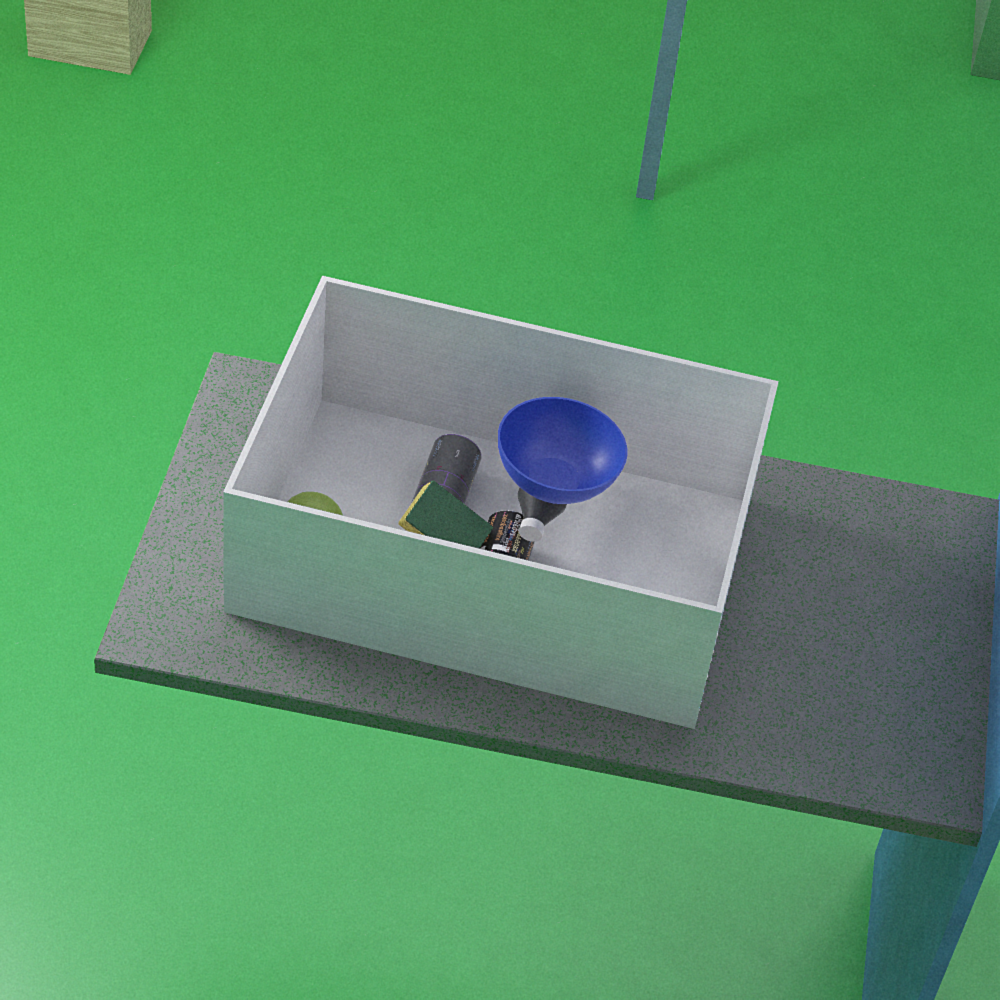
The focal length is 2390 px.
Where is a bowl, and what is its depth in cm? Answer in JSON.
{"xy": [561, 449], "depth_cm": 303.4}
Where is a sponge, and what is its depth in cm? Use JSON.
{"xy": [444, 518], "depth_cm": 297.8}
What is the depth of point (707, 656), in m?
2.806
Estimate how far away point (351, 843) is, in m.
3.773
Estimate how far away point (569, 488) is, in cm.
299.4
